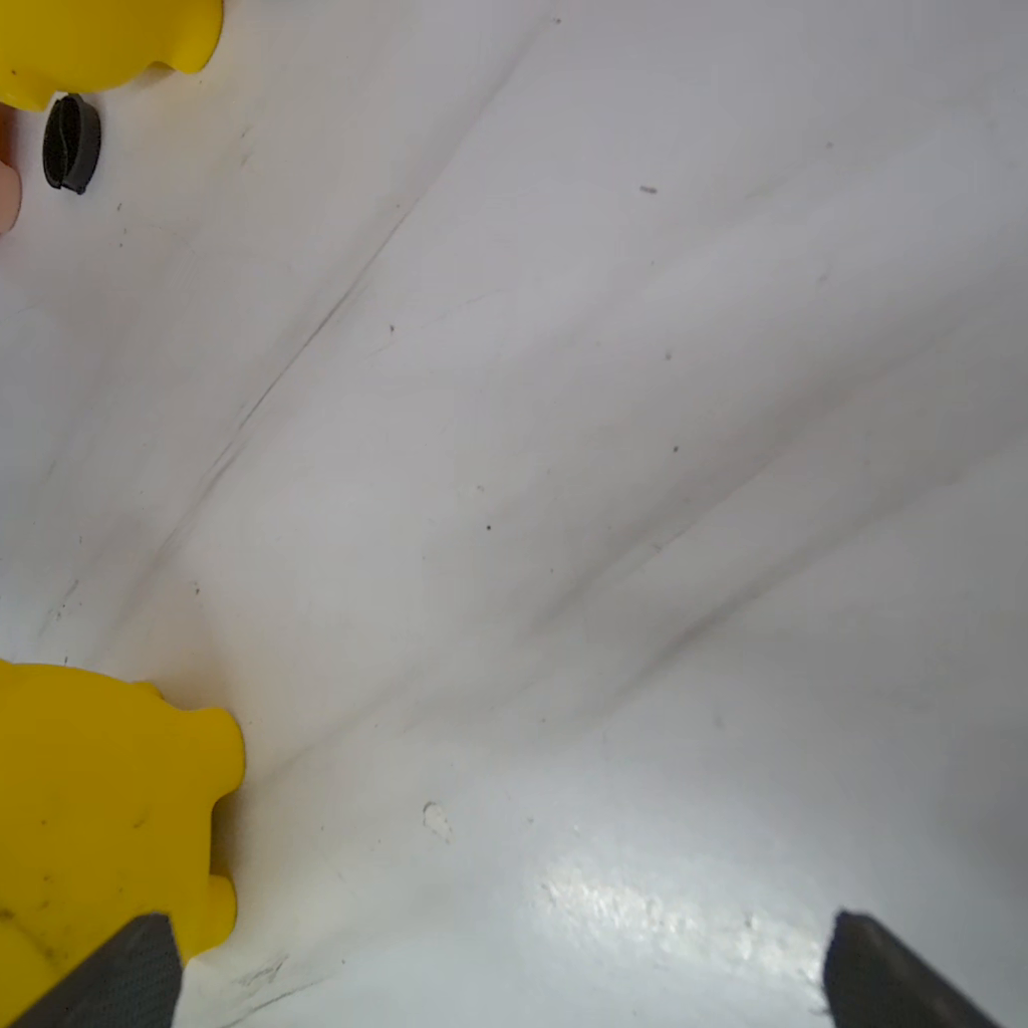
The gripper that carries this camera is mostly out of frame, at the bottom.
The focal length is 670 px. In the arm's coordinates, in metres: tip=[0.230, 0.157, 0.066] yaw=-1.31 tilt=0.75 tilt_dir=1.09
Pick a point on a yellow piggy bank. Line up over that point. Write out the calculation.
Yellow piggy bank: at (26, 52)
Spot straight below the gripper: (653, 840)
Offset right in the picture ≈ -0.166 m
Offset up in the picture ≈ 0.191 m
Picture right, in the arm's axes = (cos(yaw), sin(yaw)) = (cos(-1.31), sin(-1.31)) = (0.258, -0.966)
Picture up, in the arm's axes = (-sin(yaw), cos(yaw)) = (0.966, 0.258)
Move = offset right × picture right + offset up × picture up = -0.166 × (0.258, -0.966) + 0.191 × (0.966, 0.258) = (0.142, 0.210) m
New position = tip + move = (0.230, 0.157) + (0.142, 0.210) = (0.372, 0.367) m
Length of the move = √(0.142² + 0.210²) = 0.254 m
Lined up to begin with (within 0.02 m)? 0.254 ≥ 0.02, so no
